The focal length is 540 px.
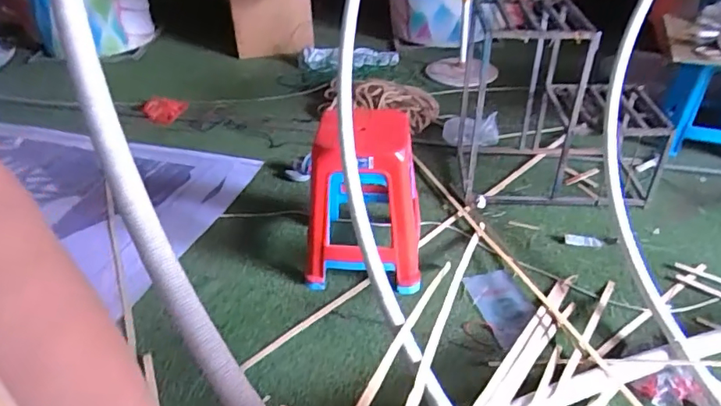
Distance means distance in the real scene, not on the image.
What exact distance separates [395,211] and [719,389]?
38.98 inches

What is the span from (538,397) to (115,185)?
3.640 feet

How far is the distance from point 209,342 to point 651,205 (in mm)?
2025

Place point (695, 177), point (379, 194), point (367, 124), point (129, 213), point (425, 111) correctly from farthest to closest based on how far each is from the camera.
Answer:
point (425, 111), point (695, 177), point (379, 194), point (367, 124), point (129, 213)

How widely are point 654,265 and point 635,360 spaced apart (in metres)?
0.513

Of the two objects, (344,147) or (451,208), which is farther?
(451,208)

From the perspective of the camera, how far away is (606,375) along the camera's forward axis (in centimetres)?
142.3

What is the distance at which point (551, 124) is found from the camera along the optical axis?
2551mm

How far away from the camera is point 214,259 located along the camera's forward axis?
1.856 metres

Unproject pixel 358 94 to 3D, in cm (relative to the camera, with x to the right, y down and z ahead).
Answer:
(-1.0, -56.3, 280.3)

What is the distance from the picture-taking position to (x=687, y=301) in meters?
1.717

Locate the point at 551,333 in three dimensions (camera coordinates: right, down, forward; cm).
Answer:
(56.2, 38.5, 158.4)

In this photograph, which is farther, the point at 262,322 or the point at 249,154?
the point at 249,154

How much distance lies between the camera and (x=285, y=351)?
156.9 centimetres

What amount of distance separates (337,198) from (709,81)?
1.731 meters

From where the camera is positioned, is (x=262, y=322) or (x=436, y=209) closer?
(x=262, y=322)

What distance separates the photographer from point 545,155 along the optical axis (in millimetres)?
2448

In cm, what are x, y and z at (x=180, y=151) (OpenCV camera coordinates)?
(-83.3, -23.7, 249.1)

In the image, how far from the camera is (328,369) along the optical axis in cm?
151.7

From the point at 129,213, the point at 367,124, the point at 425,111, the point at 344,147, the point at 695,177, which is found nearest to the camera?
the point at 129,213

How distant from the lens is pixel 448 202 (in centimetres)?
214.8

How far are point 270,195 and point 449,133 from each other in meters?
0.915

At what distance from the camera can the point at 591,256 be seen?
189.2 centimetres
